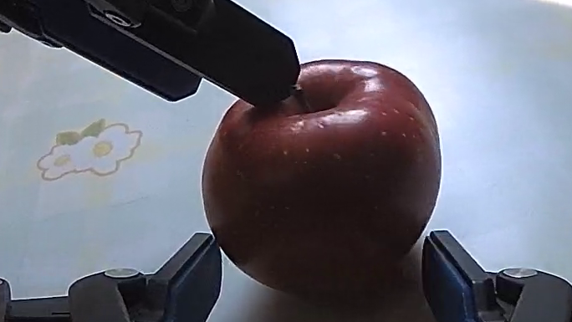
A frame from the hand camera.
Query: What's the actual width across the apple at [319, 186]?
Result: about 5.0 centimeters
